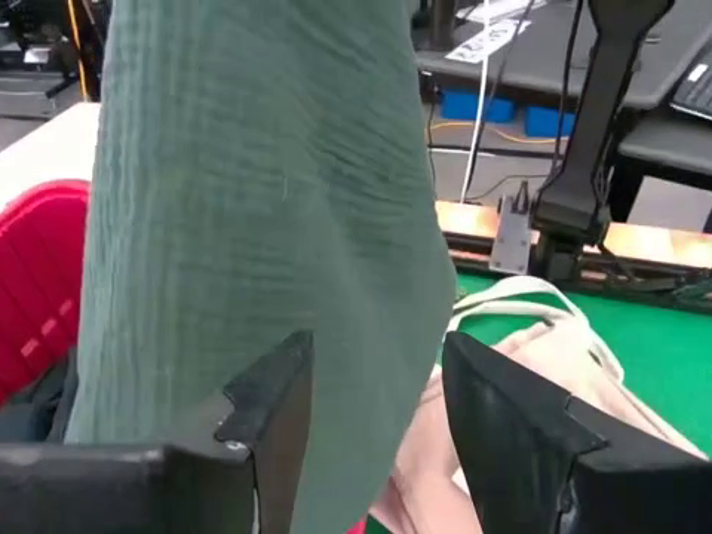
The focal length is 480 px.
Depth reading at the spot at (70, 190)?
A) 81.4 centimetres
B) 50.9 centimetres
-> B) 50.9 centimetres
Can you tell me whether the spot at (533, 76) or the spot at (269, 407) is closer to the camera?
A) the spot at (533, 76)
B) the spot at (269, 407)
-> B) the spot at (269, 407)
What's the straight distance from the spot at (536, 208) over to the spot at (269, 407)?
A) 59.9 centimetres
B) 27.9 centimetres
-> A) 59.9 centimetres
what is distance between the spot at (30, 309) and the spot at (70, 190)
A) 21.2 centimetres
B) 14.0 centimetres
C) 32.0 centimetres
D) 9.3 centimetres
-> B) 14.0 centimetres
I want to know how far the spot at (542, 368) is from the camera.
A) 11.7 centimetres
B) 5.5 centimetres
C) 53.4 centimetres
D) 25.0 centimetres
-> C) 53.4 centimetres
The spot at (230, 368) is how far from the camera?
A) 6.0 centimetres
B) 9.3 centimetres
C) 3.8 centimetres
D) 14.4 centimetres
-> D) 14.4 centimetres
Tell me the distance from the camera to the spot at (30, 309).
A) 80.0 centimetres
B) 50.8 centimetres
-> B) 50.8 centimetres
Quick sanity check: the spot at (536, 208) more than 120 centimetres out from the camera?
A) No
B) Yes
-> A) No
